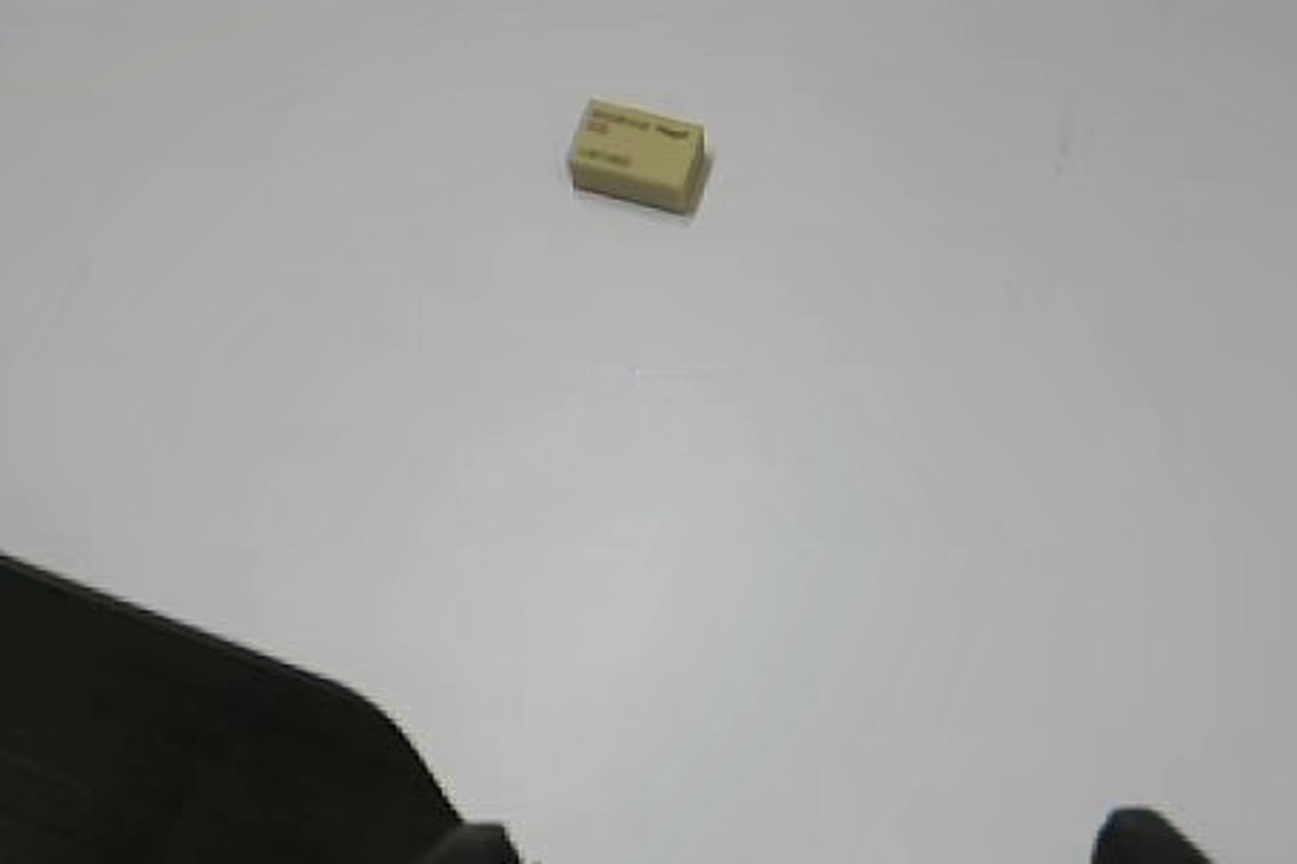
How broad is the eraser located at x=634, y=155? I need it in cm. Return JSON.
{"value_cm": 2.3}
